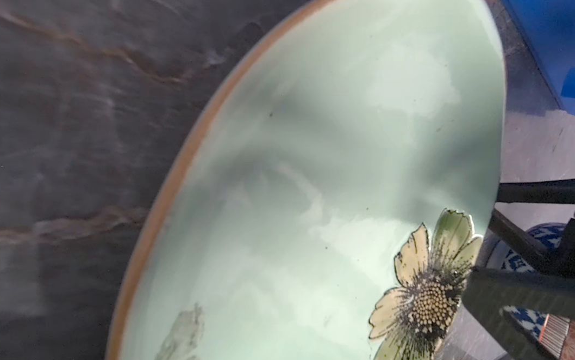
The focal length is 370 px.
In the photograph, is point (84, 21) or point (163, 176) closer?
point (84, 21)

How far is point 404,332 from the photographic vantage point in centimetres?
19.3

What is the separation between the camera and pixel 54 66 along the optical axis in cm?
7.6

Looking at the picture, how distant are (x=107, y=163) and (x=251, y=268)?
50 mm

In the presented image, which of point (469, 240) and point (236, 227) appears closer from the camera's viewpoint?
point (236, 227)

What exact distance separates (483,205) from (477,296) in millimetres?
77

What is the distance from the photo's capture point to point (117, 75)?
0.273 feet

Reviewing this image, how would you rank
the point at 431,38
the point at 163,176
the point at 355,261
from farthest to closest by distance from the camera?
the point at 355,261, the point at 431,38, the point at 163,176

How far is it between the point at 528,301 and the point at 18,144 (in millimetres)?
154

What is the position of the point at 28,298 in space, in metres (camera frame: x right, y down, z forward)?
(-0.055, 0.024, 0.086)

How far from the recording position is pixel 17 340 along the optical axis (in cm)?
8.7

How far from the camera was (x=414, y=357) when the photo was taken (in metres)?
0.20

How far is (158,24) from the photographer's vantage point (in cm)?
8.5

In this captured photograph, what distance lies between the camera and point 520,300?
126mm

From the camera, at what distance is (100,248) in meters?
0.09

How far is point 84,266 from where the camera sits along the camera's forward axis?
0.299 feet

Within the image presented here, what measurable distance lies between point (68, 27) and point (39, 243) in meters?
0.04

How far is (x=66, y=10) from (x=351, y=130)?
0.08 meters

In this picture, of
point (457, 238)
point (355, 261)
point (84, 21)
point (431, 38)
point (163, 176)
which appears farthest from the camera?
point (457, 238)

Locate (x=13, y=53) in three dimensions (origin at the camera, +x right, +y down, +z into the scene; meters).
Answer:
(-0.049, -0.022, 0.071)

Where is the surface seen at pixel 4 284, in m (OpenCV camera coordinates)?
(-0.058, 0.020, 0.082)

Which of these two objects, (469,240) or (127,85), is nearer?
(127,85)

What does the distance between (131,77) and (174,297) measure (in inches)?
1.97
